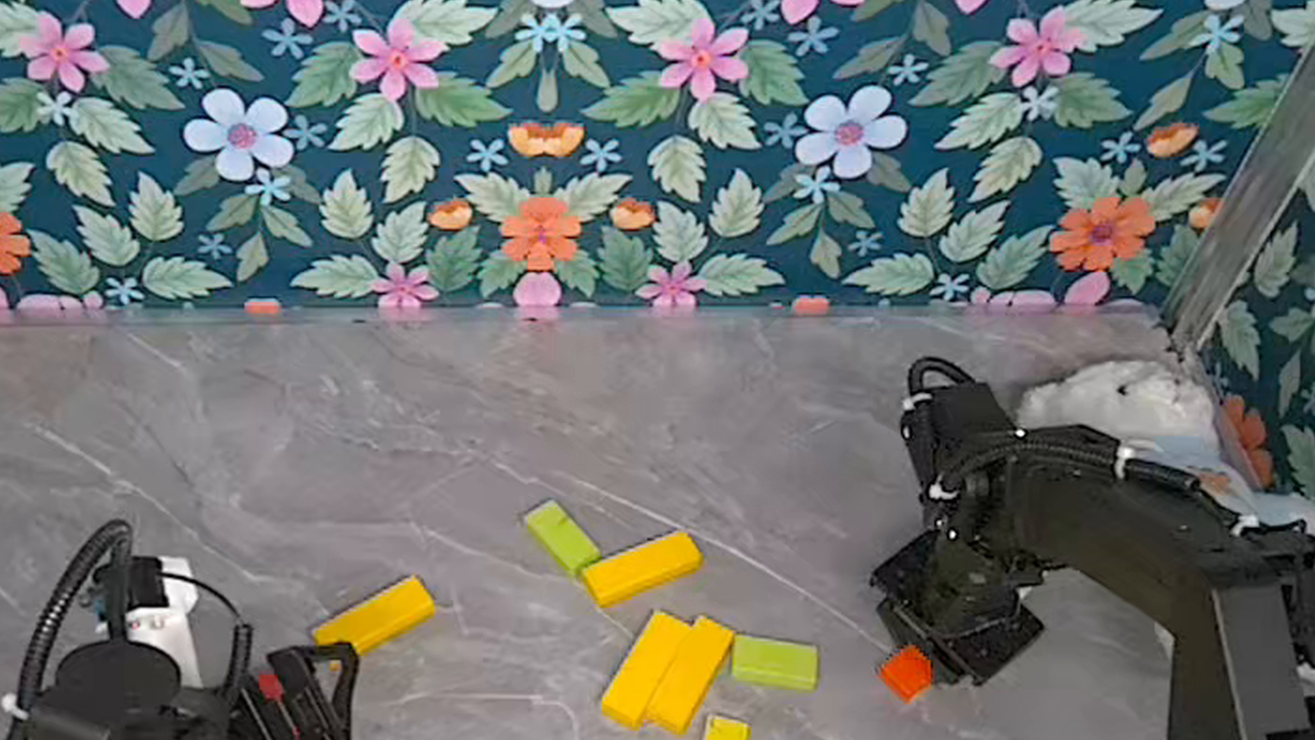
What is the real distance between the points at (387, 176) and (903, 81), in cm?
42.6
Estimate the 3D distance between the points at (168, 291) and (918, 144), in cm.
66.1
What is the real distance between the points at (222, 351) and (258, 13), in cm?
30.4
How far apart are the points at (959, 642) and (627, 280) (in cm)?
46.9
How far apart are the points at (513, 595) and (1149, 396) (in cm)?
51.0
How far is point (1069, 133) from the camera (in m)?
1.118
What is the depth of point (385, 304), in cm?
125.4
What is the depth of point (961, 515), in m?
0.785
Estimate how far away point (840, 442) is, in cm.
114.3
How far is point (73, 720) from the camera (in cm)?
59.9
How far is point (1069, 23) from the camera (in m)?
1.040
